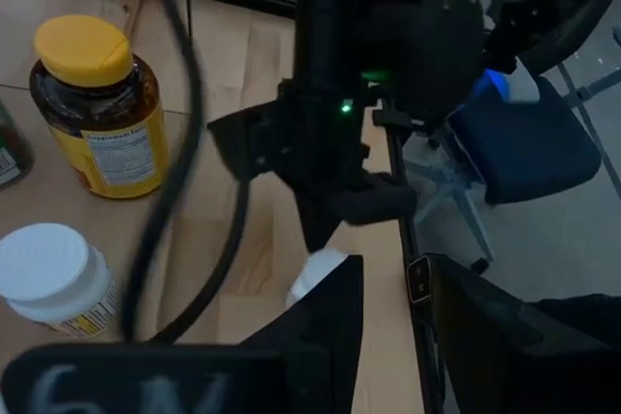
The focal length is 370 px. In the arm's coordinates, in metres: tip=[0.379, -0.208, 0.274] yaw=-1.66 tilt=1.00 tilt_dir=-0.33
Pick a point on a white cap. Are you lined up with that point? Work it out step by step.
White cap: at (43, 253)
Spot straight below the gripper: (268, 402)
Offset right in the picture ≈ -0.146 m
Offset up in the picture ≈ 0.046 m
Picture right, in the arm's axes = (cos(yaw), sin(yaw)) = (cos(-1.66), sin(-1.66)) = (-0.089, -0.996)
Picture up, in the arm's axes = (-sin(yaw), cos(yaw)) = (0.996, -0.089)
Move = offset right * picture right + offset up * picture up = -0.146 * (-0.089, -0.996) + 0.046 * (0.996, -0.089) = (0.059, 0.141) m
Goal = tip + move = (0.379, -0.208) + (0.059, 0.141) = (0.438, -0.067) m
Distance to move = sqrt(0.059^2 + 0.141^2) = 0.153 m
Lined up (within 0.02 m)? 0.153 >= 0.02, so no
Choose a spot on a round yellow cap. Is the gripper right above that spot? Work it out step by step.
Round yellow cap: at (83, 50)
Spot straight below the gripper: (268, 402)
Offset right in the picture ≈ -0.158 m
Offset up in the picture ≈ 0.155 m
Picture right, in the arm's axes = (cos(yaw), sin(yaw)) = (cos(-1.66), sin(-1.66)) = (-0.089, -0.996)
Picture up, in the arm's axes = (-sin(yaw), cos(yaw)) = (0.996, -0.089)
Move = offset right * picture right + offset up * picture up = -0.158 * (-0.089, -0.996) + 0.155 * (0.996, -0.089) = (0.168, 0.144) m
Goal = tip + move = (0.379, -0.208) + (0.168, 0.144) = (0.547, -0.064) m
Distance to move = sqrt(0.168^2 + 0.144^2) = 0.221 m
Lined up (within 0.02 m)? 0.221 >= 0.02, so no
